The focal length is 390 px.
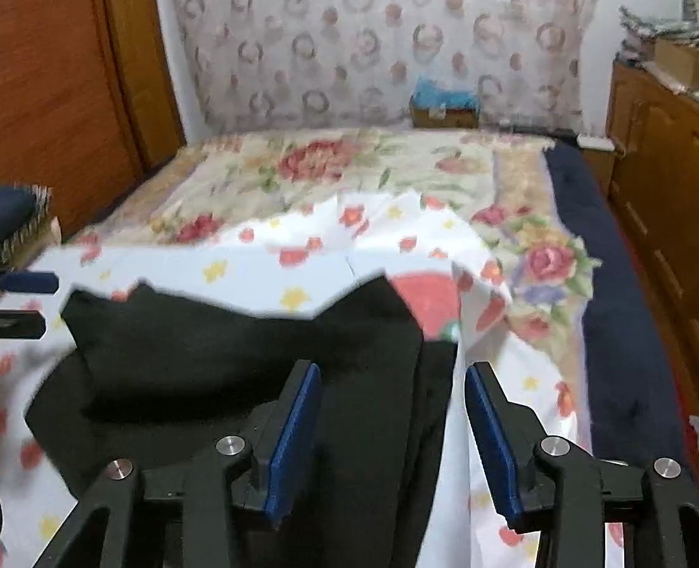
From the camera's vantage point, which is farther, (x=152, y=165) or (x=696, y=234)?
(x=152, y=165)

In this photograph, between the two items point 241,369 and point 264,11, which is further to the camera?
point 264,11

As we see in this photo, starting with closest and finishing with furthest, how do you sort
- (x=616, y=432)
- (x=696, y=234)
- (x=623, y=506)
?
1. (x=623, y=506)
2. (x=616, y=432)
3. (x=696, y=234)

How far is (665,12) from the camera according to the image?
1.092 meters

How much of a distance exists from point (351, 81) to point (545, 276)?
5.249 feet

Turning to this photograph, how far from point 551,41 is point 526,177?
106.8 centimetres

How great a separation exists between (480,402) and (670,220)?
1.517 metres

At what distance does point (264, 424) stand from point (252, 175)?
119.3cm

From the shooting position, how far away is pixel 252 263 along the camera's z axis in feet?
1.241

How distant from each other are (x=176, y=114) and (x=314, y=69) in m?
0.889

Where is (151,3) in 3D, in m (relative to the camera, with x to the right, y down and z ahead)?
(-1.158, -1.513, 1.545)

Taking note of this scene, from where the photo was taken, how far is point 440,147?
3.903 feet

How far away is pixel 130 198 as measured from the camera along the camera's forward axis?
1.142m

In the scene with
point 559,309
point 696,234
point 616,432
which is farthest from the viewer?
point 696,234

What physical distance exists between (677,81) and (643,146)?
1.224 ft

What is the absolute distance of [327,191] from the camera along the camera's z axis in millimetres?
1034

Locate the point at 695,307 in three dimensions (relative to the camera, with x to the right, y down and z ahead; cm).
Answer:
(111.2, 8.8, 90.0)

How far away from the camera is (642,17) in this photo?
1097 mm

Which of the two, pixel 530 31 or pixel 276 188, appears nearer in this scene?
pixel 276 188

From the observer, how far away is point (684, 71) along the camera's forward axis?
84.6 cm

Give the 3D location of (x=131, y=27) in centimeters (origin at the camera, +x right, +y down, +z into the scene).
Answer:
(-117.9, -128.7, 146.6)

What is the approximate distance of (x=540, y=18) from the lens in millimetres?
1363

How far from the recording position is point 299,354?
7.33 inches
